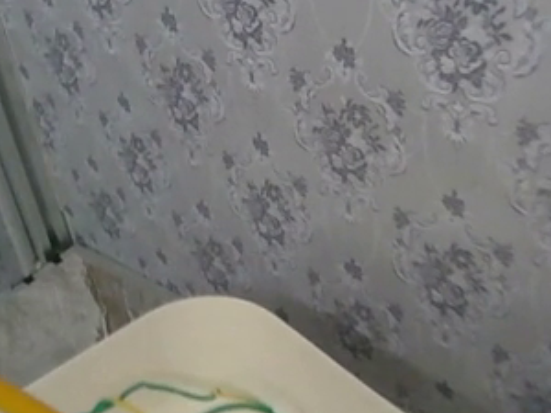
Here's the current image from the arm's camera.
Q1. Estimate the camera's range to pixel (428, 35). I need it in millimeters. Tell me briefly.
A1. The z-distance from the camera to pixel (428, 35) is 302 millimeters.

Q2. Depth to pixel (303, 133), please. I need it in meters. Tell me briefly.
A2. The z-distance from the camera to pixel (303, 133) is 0.377 meters.

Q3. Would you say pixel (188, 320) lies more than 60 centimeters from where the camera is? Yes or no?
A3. No.

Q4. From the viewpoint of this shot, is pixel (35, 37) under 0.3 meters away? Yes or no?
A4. No.

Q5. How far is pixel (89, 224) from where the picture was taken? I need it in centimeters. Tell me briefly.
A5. The z-distance from the camera to pixel (89, 224) is 58.8 centimeters.

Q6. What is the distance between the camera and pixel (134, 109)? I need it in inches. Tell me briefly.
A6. In camera coordinates, pixel (134, 109) has a depth of 18.2 inches.

